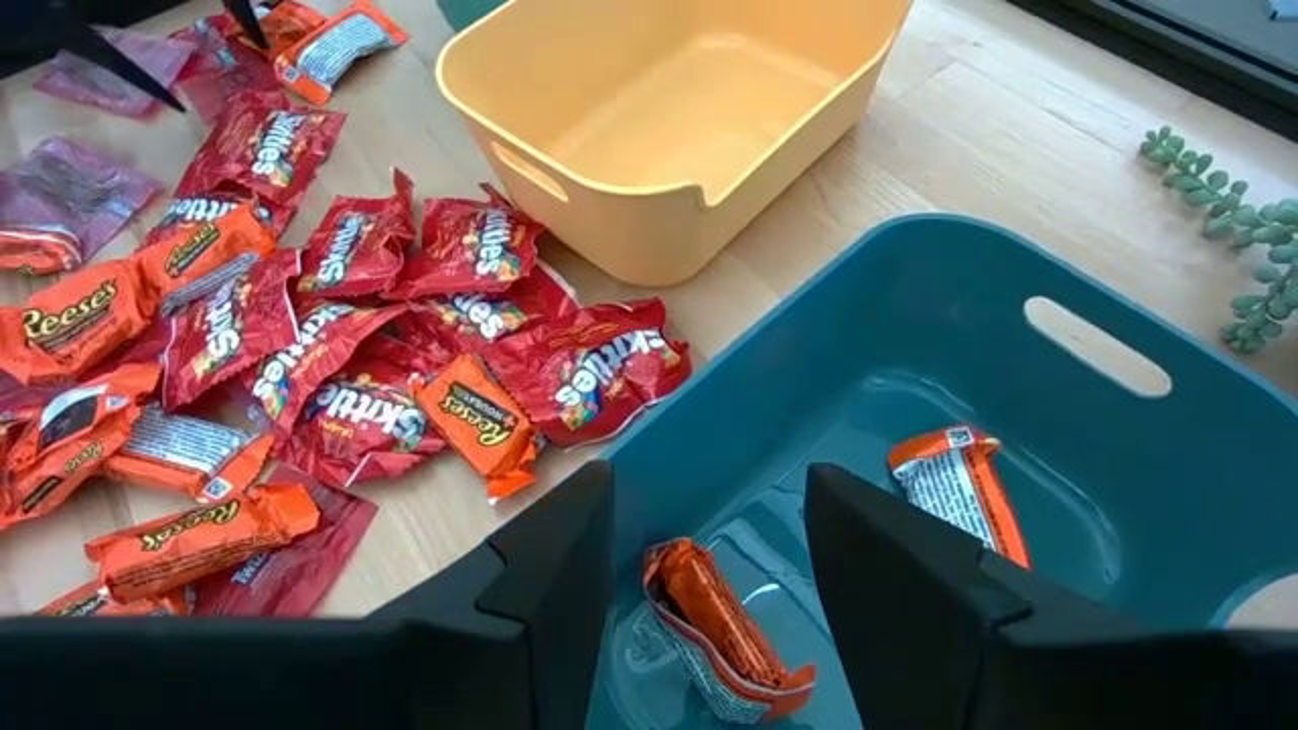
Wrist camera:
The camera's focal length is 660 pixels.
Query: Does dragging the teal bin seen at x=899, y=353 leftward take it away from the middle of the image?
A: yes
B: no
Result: B
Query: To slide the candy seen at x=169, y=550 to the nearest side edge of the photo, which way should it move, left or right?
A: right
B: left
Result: B
